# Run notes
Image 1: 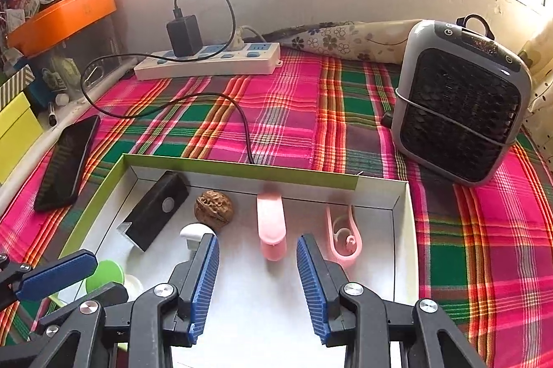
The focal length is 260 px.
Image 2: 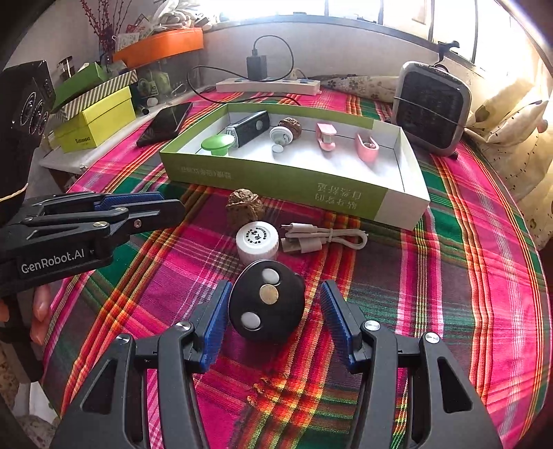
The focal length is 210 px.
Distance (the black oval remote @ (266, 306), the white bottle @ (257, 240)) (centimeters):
4.3
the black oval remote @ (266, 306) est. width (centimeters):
4.0
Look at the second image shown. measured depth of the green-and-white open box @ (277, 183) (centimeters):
16.2
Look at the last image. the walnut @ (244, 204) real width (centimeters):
2.4
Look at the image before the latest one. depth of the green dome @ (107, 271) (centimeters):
14.3
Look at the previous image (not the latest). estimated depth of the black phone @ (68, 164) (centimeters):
26.2
